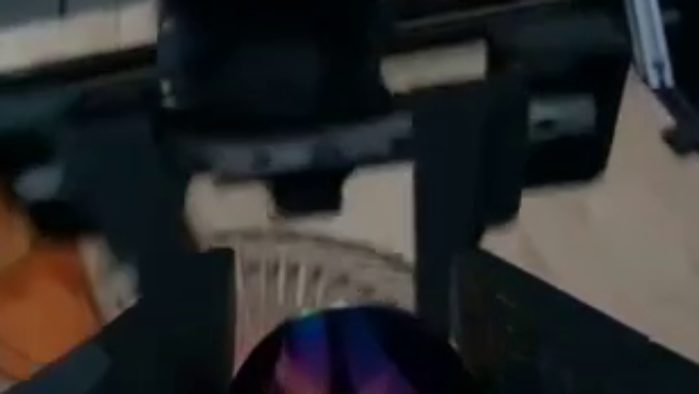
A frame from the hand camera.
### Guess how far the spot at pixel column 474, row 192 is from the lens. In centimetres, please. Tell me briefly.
Estimated at 20.8 centimeters.

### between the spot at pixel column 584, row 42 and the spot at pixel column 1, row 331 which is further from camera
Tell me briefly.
The spot at pixel column 1, row 331 sits farther back.

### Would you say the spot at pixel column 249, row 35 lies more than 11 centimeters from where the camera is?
yes

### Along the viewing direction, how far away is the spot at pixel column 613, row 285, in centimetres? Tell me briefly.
Roughly 51.2 centimeters.

